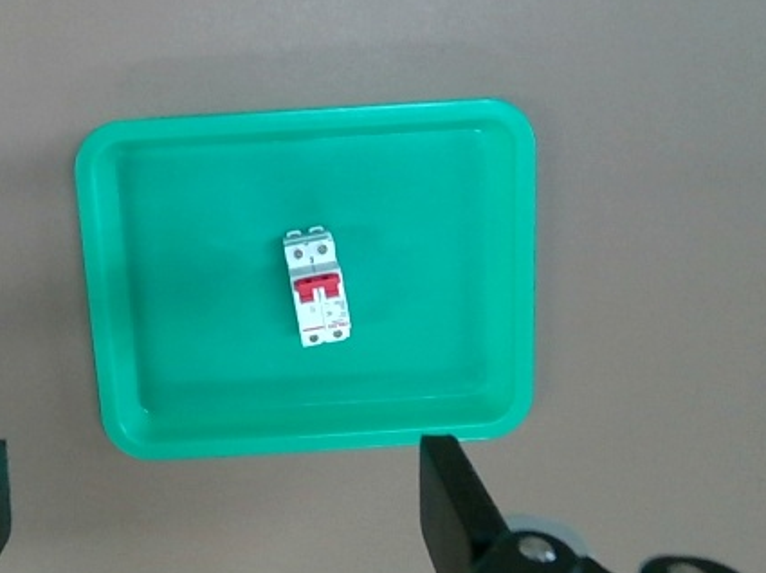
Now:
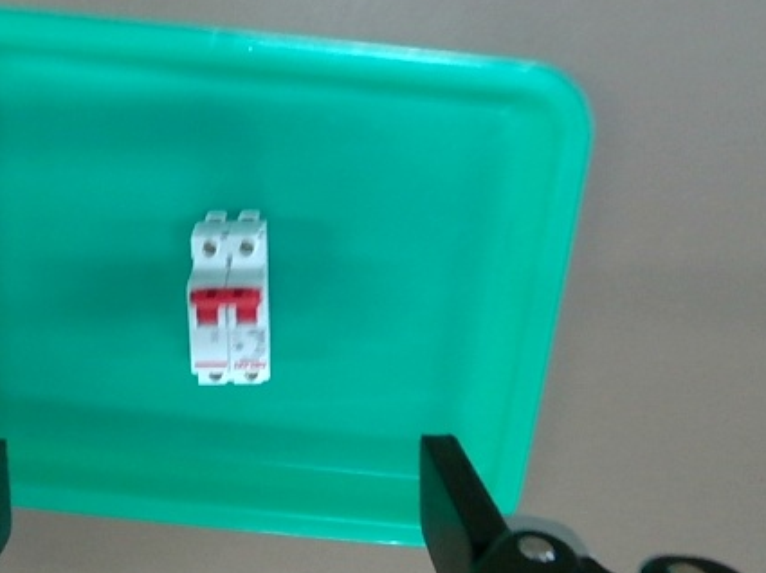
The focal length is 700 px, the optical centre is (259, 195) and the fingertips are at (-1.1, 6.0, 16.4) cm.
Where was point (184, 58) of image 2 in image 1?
[260, 132]
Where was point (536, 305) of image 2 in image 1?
[518, 259]
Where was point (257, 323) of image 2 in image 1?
[339, 296]
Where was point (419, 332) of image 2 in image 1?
[444, 290]
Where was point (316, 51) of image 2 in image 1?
[342, 112]
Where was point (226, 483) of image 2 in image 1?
[331, 415]
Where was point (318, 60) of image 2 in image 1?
[345, 118]
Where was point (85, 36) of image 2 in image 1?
[196, 129]
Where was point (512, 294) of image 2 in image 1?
[502, 254]
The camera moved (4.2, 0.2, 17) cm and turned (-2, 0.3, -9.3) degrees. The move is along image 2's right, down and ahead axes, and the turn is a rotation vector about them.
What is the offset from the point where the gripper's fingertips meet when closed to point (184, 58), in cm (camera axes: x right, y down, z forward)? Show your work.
In image 1: (260, 132)
Lens distortion: small
Without the rotation = (260, 132) rotated by (2, -0.3, 9.3) degrees = (269, 108)
Parallax in x = 269 − 184 = 85 px
Pixels from centre = 269 − 259 = 10 px
Depth = (focal length × move right − pixels from centre × move ahead) / parallax = (700 × 4.2 − 10 × 17) / 85 = (2940 − 170) / 85 = 2770 / 85 = 32.6 cm
Right of the camera = (x − centre x) × depth / focal length = (184 − 259) × 32.6 / 700 = -3.5 cm
Down from the camera = (y − centre y) × depth / focal length = (58 − 195) × 32.6 / 700 = -6.4 cm
Offset = (right, down, depth) − fingertips = (-3.5, -6.4, 32.6) − (-1.1, 6.0, 16.4) = (-2.4, -12.4, 16.2) cm
Between the fingers? no
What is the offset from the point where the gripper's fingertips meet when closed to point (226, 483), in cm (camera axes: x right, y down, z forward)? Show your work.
In image 1: (331, 415)
Lens distortion: small
Without the rotation = (331, 415) rotated by (2, -0.3, 9.3) degrees = (292, 397)
Parallax in y = 397 − 483 = -86 px
Pixels from centre = 397 − 195 = 202 px
Depth = (focal length × move down − pixels from centre × move ahead) / parallax = (700 × 0.2 − 202 × 17) / (-86) = (140 − 3434) / (-86) = -3294 / (-86) = 38.3 cm
Right of the camera ≈ -1.9 cm
Down from the camera ≈ 15.9 cm
Offset = (right, down, depth) − fingertips = (-1.9, 15.9, 38.3) − (-1.1, 6.0, 16.4) = (-0.8, 9.9, 21.9) cm
Between the fingers? no
